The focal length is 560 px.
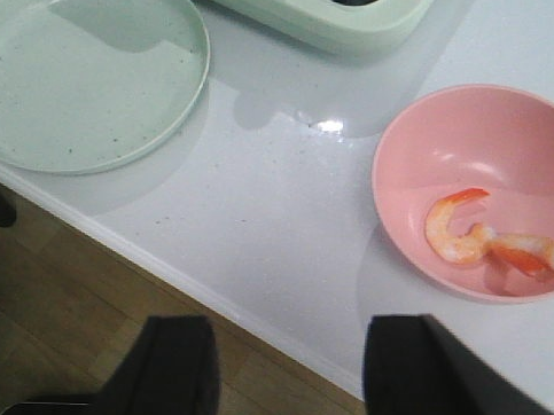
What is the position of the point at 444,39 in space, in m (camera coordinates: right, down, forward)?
(0.129, -0.129, 0.436)

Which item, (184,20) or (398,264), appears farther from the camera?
(184,20)

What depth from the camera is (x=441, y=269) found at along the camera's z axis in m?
0.349

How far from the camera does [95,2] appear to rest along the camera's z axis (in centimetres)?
45.3

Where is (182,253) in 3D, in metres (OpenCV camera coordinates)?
(-0.061, 0.030, 0.367)

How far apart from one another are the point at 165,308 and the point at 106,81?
2.615 feet

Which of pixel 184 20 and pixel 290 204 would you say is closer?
pixel 290 204

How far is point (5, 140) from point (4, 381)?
878 mm

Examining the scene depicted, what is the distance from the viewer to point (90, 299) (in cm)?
117.0

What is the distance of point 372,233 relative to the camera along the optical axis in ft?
1.217

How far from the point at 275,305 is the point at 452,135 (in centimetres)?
15.6

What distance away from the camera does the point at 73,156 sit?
1.289 feet

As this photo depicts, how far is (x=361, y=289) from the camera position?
355 mm

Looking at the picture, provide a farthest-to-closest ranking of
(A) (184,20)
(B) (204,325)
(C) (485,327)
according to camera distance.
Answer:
1. (A) (184,20)
2. (C) (485,327)
3. (B) (204,325)

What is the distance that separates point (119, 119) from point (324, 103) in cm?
14.8

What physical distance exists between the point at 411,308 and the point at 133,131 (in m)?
0.224

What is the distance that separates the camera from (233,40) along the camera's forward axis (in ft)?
1.441

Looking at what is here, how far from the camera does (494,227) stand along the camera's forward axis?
362 mm

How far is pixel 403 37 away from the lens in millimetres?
384

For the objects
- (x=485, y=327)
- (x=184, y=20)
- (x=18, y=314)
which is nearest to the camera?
(x=485, y=327)

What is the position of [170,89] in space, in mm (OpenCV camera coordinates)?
(-78, -86, 415)

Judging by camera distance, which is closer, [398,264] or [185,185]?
[398,264]

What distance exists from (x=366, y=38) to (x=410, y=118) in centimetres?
6.9
